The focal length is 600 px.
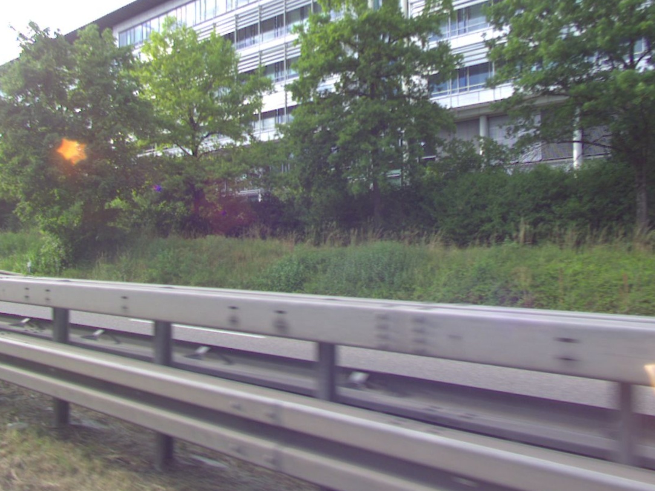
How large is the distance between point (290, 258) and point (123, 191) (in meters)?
11.0

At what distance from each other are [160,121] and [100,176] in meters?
5.37

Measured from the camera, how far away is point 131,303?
17.8 m

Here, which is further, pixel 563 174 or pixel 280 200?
pixel 280 200

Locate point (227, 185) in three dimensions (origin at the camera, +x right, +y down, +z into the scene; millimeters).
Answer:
(-6307, -3645, 37650)

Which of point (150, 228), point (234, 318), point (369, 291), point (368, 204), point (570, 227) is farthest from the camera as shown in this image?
point (150, 228)

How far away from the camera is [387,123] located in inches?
942

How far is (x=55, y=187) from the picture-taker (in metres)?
27.2

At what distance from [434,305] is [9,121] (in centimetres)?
2251

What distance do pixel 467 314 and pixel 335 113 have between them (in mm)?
11302

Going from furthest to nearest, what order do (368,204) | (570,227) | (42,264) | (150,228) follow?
1. (150,228)
2. (42,264)
3. (368,204)
4. (570,227)

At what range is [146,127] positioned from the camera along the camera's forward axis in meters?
27.9

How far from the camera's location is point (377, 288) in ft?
57.2

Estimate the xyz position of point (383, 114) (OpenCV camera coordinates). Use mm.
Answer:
(2157, -4954, 23589)

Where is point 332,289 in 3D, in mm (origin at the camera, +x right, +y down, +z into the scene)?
(131, 1288, 18370)

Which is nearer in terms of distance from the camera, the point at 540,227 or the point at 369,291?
the point at 369,291

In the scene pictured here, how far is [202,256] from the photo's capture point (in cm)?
2434

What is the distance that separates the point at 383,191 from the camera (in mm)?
23386

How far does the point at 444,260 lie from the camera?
59.4 feet

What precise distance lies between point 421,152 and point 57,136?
51.3 feet

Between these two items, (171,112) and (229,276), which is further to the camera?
(171,112)

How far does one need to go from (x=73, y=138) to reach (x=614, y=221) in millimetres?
22052

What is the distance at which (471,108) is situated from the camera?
3567 centimetres
